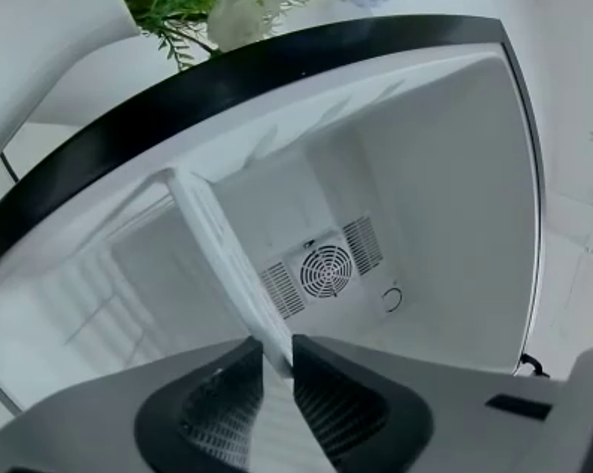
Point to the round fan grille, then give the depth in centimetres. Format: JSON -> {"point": [321, 270], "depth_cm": 32}
